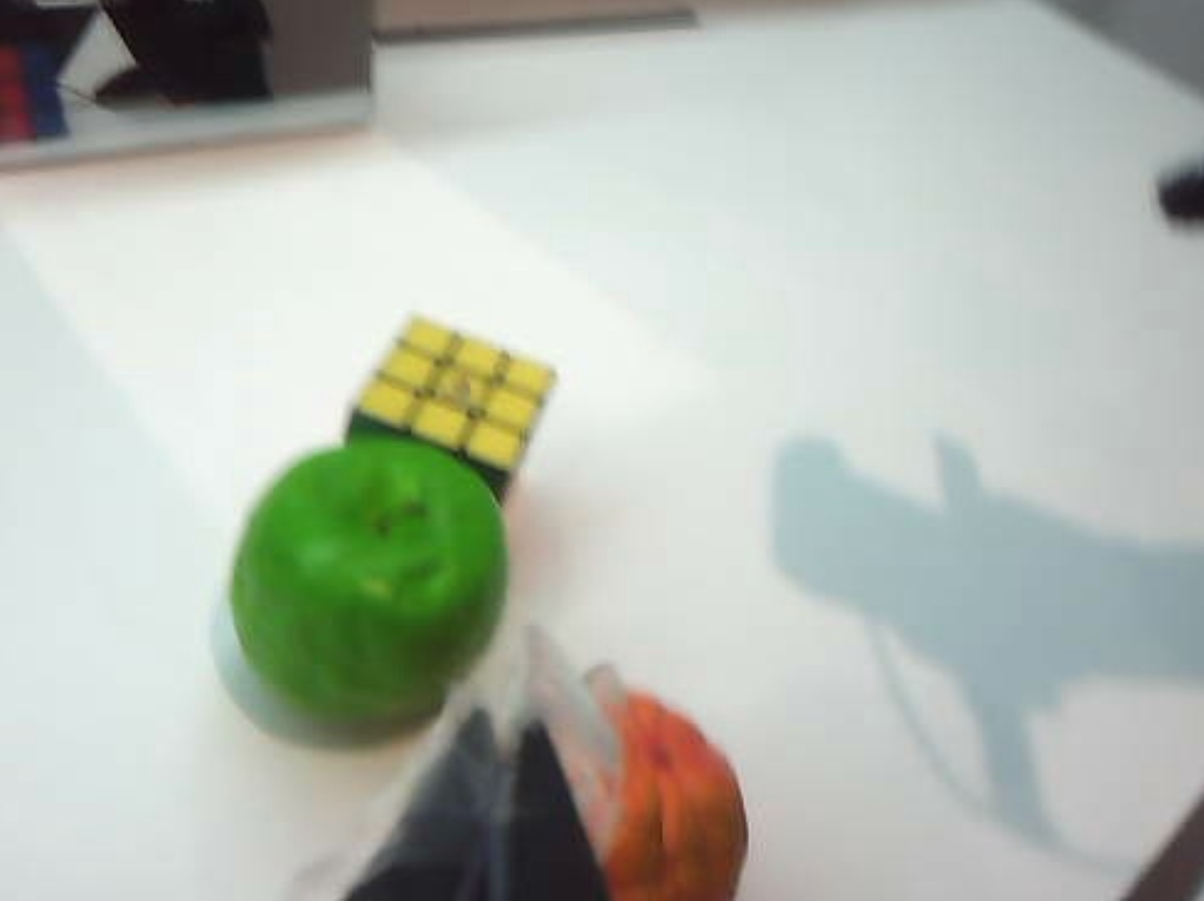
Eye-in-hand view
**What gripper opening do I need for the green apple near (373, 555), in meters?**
0.075 meters, roughly.

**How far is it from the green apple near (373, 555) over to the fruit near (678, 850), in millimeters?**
Somewhere around 107 millimeters.

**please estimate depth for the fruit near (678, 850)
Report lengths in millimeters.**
265 millimeters, roughly.

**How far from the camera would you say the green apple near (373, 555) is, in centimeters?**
Estimated at 30.0 centimeters.

